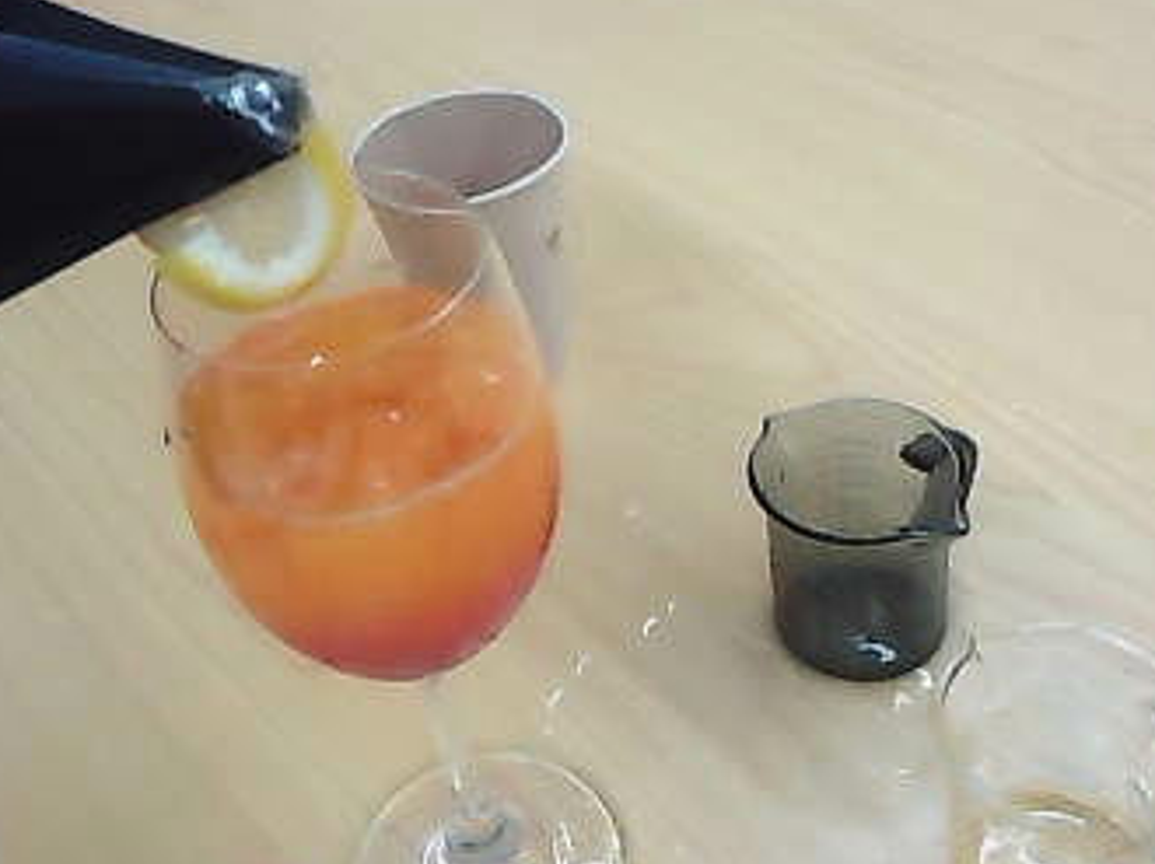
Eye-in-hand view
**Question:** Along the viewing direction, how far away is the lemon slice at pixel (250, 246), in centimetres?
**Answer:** 32

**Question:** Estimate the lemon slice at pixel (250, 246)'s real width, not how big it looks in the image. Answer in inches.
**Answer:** 1

